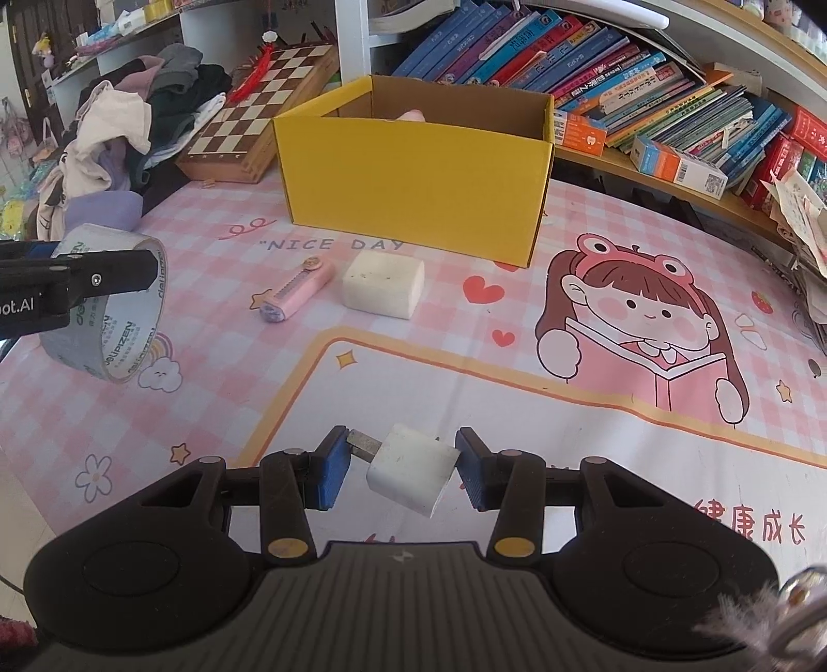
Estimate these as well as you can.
<question>If y counts upward from the bottom of the image, does min(y of the white block at (384, 283), y of the white charger plug) equal the y of the white block at (384, 283)? Return JSON.</question>
<answer>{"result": "no"}</answer>
<question>Would the white charger plug need a longer hook than the white block at (384, 283) to pull it in to the camera? Return JSON.</question>
<answer>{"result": "no"}</answer>
